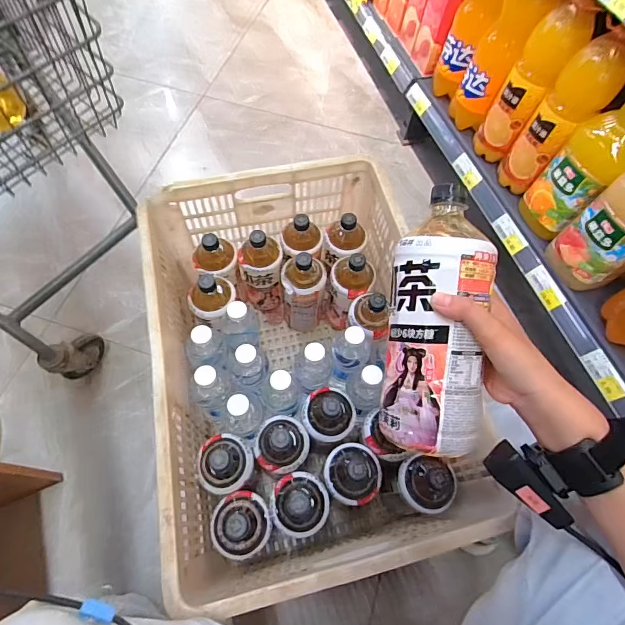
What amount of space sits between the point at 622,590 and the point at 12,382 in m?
0.99

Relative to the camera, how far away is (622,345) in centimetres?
71.4

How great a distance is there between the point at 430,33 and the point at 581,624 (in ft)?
3.64

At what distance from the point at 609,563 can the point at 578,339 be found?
0.50 meters

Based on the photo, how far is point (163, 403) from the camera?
0.53 meters

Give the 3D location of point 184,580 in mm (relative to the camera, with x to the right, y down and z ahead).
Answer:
(-144, 302, 470)

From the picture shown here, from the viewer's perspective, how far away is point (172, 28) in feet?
4.61

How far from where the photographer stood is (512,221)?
2.739 ft

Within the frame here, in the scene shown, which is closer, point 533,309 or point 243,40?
point 533,309

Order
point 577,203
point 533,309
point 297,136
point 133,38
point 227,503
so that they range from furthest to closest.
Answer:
point 133,38 → point 297,136 → point 533,309 → point 577,203 → point 227,503

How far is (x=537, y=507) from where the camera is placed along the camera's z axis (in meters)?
0.34

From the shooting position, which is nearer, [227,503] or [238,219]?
[227,503]

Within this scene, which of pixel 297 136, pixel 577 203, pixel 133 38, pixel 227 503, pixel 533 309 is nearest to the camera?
pixel 227 503

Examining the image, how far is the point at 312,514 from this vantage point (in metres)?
0.58

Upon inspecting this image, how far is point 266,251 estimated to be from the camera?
0.78m

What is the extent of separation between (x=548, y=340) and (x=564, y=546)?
2.065 ft

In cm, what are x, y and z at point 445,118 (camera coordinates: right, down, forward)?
(31.5, -46.1, 97.3)

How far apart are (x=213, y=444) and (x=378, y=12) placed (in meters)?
1.21

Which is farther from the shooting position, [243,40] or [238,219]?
[243,40]

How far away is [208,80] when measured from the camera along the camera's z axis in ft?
4.23

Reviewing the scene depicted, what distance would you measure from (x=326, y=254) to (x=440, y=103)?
1.622 ft

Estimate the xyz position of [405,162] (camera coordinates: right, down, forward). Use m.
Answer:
(0.262, -0.423, 1.153)

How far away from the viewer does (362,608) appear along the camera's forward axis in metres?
0.70
